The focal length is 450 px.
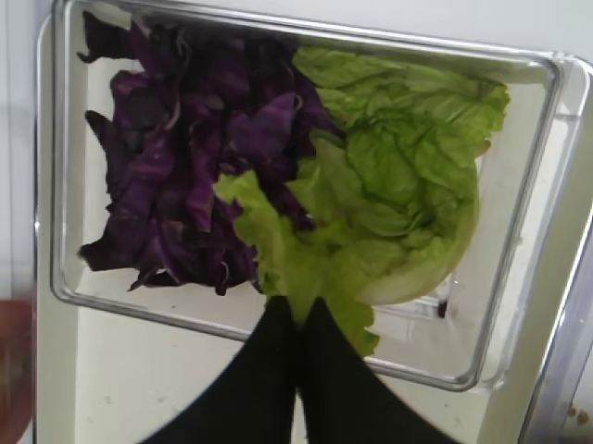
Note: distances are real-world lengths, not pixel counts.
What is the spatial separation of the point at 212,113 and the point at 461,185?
0.109 meters

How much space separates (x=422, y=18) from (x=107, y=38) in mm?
137

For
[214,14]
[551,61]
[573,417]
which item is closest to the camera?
[551,61]

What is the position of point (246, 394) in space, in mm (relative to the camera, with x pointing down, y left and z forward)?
(30, 9, 74)

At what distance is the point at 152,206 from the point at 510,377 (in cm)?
20.1

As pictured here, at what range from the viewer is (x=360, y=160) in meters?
0.194

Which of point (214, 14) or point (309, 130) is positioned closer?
point (214, 14)

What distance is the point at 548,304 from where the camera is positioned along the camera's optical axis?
0.224 metres

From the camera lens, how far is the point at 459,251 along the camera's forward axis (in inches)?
7.96

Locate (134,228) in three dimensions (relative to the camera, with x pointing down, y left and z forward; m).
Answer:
(0.010, 0.082, 0.226)

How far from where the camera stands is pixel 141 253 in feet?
0.744

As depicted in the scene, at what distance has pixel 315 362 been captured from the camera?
0.085 m

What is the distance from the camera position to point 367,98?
193 millimetres

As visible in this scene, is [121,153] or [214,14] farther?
[121,153]

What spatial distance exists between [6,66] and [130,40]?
0.268 feet

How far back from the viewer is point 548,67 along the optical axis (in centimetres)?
15.7

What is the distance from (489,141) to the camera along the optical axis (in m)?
0.207

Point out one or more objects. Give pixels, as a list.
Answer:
- lettuce leaf [270,243]
